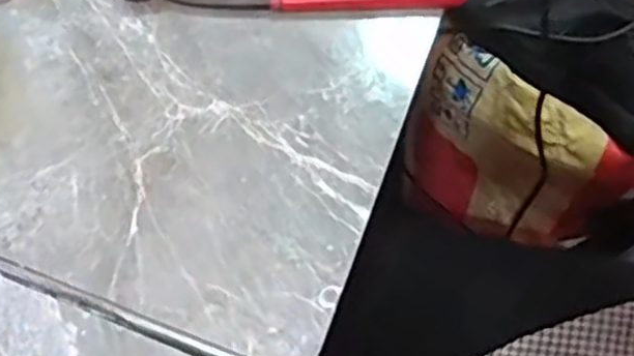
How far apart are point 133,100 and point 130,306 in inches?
4.47

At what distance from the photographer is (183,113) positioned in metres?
0.41

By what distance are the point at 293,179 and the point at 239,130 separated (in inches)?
1.61

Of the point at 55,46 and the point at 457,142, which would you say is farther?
the point at 457,142

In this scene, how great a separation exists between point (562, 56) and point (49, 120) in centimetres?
42.0

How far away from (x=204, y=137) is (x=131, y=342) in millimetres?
114

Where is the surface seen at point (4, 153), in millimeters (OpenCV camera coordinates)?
(-172, -13, 401)

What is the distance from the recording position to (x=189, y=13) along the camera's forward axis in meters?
0.42

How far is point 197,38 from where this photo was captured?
16.52 inches

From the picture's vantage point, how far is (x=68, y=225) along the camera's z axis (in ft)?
1.28

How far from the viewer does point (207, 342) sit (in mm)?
377

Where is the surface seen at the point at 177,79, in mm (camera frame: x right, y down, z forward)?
(-79, -56, 413)

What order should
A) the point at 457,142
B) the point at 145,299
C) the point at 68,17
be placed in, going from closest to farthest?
the point at 145,299
the point at 68,17
the point at 457,142

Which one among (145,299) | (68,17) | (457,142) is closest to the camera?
(145,299)

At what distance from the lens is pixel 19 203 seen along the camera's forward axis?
39.4 cm

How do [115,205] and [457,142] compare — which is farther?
[457,142]

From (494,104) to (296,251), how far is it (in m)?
0.33

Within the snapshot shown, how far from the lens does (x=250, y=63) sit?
41.6 centimetres

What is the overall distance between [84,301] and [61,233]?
38 millimetres

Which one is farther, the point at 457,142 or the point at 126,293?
the point at 457,142

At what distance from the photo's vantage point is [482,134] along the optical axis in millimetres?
702

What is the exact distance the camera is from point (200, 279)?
38.5 cm

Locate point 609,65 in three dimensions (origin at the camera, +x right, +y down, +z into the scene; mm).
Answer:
(239, -92, 608)
